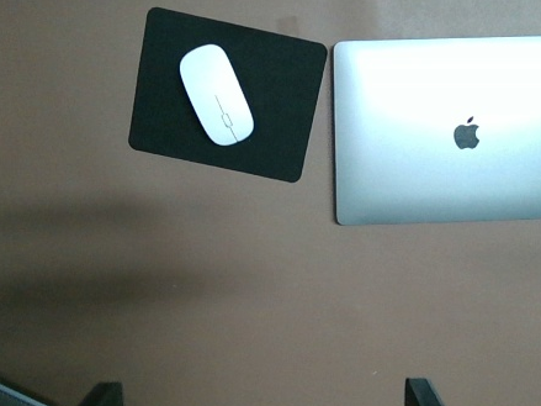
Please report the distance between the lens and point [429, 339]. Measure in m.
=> 0.596
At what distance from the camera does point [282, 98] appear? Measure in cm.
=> 55.0
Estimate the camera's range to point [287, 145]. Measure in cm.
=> 56.0
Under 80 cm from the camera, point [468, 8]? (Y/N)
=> Y
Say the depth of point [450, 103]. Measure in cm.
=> 53.5
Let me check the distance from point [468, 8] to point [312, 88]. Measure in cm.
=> 19.6
